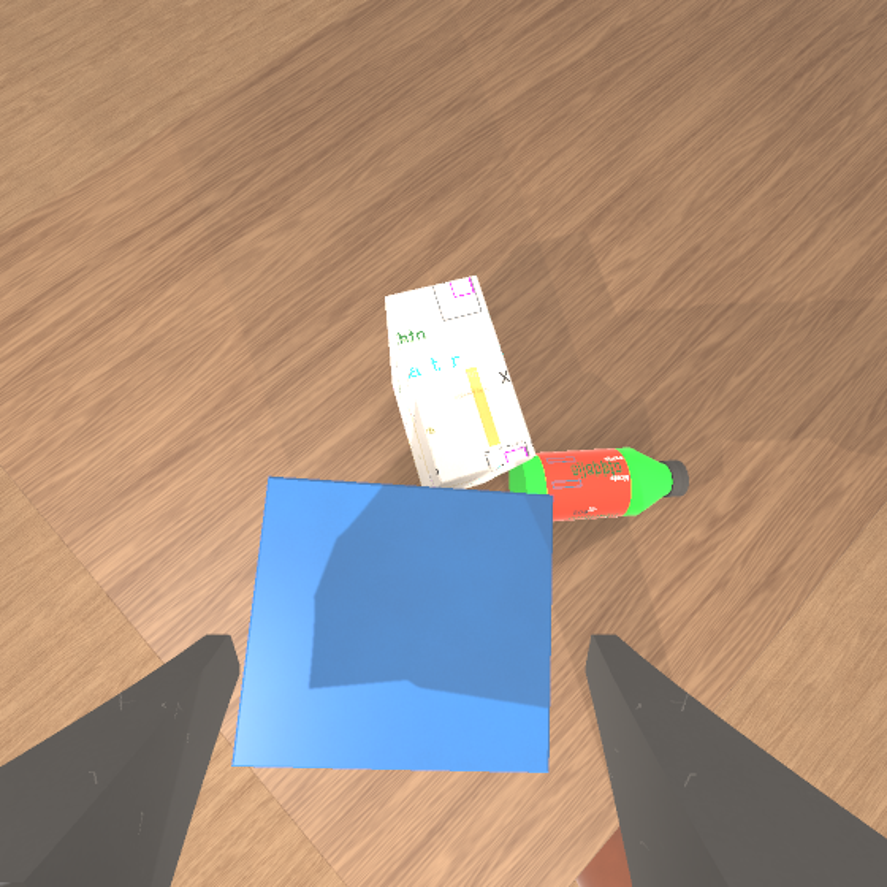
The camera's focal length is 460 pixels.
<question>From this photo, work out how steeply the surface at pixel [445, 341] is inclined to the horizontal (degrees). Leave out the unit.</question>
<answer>0</answer>
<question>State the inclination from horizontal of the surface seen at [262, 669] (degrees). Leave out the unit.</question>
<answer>0</answer>
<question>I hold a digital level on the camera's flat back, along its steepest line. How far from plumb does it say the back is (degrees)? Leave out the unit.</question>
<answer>79</answer>
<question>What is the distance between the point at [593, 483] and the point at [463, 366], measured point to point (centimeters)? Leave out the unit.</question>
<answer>16.2</answer>
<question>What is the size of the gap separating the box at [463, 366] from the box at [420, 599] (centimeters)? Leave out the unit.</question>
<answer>0.8</answer>
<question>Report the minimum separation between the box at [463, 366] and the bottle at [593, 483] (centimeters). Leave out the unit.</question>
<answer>2.2</answer>
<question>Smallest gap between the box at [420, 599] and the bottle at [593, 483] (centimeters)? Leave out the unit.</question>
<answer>4.0</answer>
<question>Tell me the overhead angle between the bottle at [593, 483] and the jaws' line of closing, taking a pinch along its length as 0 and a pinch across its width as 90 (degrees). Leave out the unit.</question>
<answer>4</answer>
